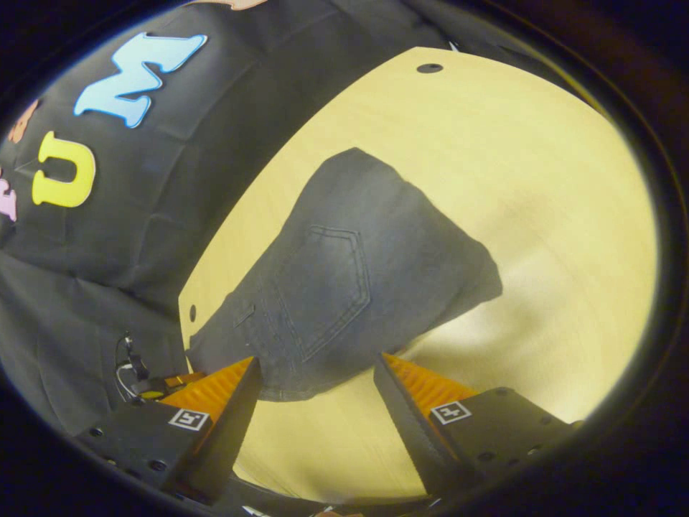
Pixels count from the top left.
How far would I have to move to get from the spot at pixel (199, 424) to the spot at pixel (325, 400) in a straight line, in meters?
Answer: Approx. 0.220 m.
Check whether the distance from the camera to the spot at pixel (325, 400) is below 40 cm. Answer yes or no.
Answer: Yes.
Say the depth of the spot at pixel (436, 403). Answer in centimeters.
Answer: Approx. 8.0 cm.
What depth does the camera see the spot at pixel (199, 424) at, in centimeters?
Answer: Approx. 5.1 cm.
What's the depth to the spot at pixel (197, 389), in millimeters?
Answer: Approx. 83 mm.
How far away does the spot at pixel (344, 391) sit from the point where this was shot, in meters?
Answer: Approx. 0.222 m.
